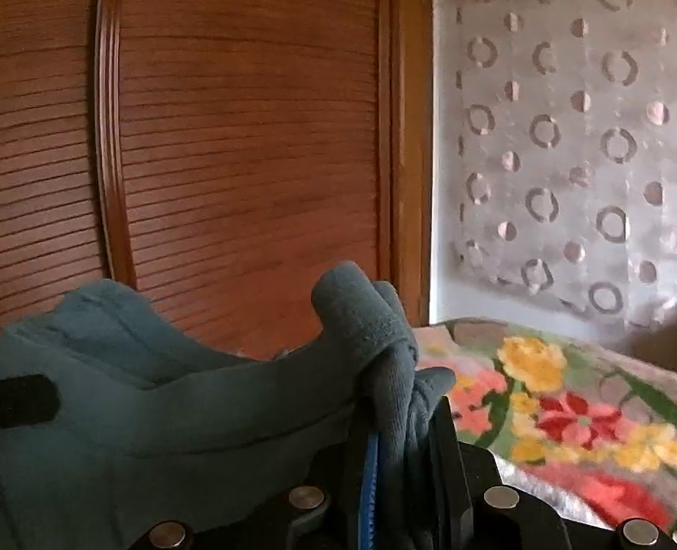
Of the surface at [110, 232] and the surface at [345, 98], the one with the larger depth is the surface at [345, 98].
The distance from the camera to the surface at [221, 177] is 81.3 cm.
The distance between the camera and the surface at [433, 258] comes out to 221.2 cm.
The straight-line distance between the surface at [221, 177] and the surface at [549, 435] is 77.0 cm.
The surface at [446, 150] has a depth from the camera of 201.4 cm.
